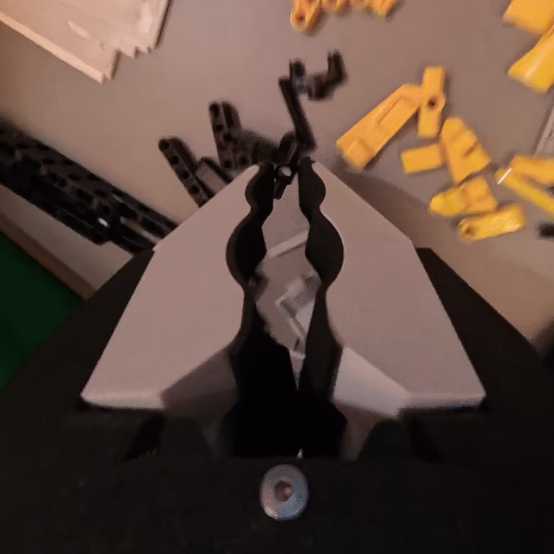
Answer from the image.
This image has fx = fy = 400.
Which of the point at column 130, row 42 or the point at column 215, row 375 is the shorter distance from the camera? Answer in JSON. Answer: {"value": "point at column 215, row 375"}
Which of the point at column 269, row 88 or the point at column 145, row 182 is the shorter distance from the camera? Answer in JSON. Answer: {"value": "point at column 269, row 88"}
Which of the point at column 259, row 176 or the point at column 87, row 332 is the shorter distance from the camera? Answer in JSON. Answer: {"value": "point at column 87, row 332"}
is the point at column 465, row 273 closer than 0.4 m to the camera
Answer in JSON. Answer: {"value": true}
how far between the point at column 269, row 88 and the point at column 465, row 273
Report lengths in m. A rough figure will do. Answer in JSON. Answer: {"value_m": 0.11}
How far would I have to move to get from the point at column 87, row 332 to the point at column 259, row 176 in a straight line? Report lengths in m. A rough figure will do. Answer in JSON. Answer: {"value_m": 0.07}
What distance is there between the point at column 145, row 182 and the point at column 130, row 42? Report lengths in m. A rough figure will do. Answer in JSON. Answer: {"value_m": 0.06}
